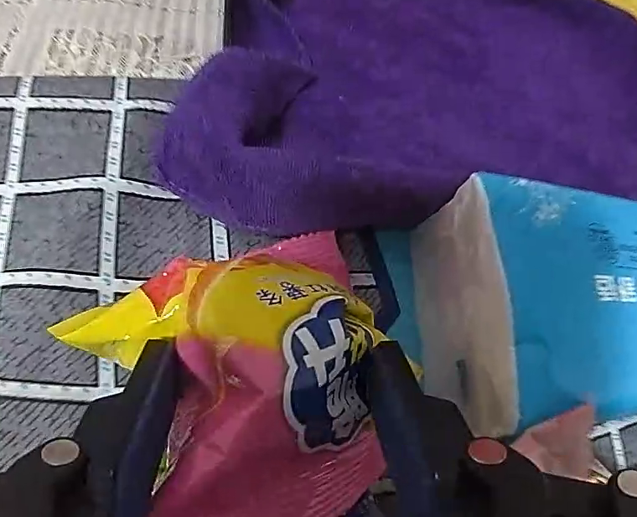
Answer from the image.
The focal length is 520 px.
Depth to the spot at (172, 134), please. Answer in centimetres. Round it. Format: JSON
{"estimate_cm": 18}
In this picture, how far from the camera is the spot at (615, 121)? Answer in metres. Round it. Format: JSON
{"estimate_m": 0.30}
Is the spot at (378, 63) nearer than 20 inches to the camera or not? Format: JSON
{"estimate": true}
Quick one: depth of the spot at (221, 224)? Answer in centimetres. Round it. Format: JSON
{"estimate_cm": 19}
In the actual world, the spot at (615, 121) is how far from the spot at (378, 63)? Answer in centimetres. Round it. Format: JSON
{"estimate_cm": 18}
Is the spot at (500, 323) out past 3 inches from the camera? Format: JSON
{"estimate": true}
